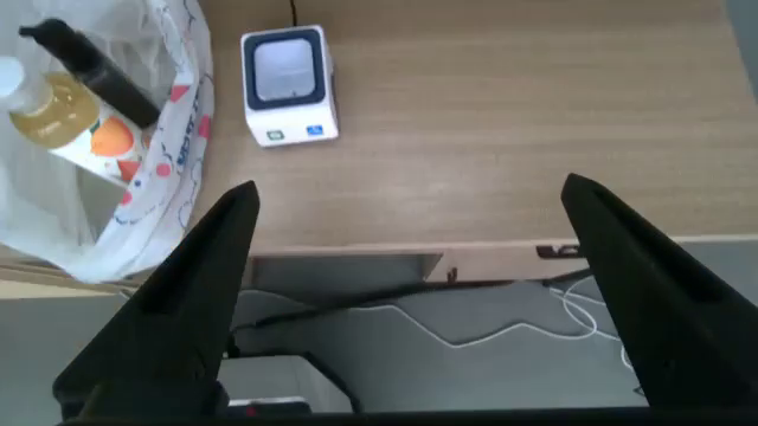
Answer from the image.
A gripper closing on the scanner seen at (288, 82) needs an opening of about 92mm.
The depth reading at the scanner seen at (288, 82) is 410mm.
